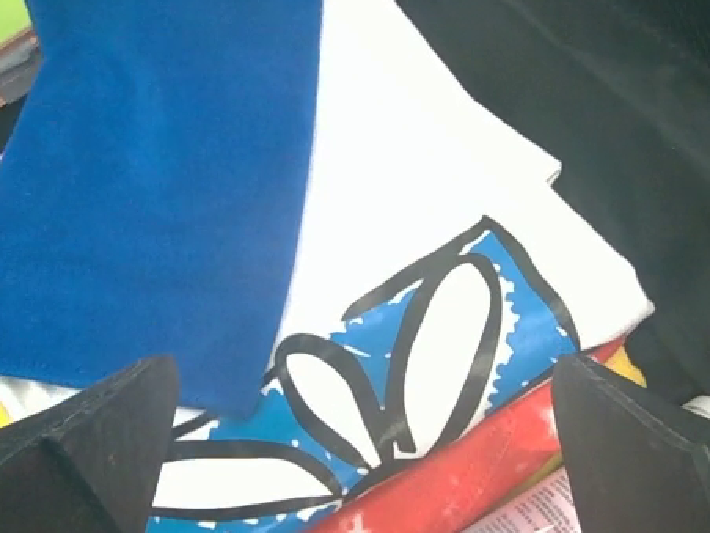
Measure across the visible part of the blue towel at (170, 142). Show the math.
Actual size ≈ 12.7 cm
Edge pixels: (17, 124), (309, 160)
Size in pixels = √((309 - 17)² + (160 - 124)²) = 294 px
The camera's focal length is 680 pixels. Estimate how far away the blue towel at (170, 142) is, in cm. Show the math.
Distance from the camera = focal length × actual size / size in pixels = 680 × 12.7 / 294 = 29.4 cm
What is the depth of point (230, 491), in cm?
24.9
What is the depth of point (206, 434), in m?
0.26
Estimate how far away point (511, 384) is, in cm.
24.9
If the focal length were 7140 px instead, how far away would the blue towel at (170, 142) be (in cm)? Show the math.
Distance from the camera = focal length × actual size / size in pixels = 7140 × 12.7 / 294 = 308.4 cm
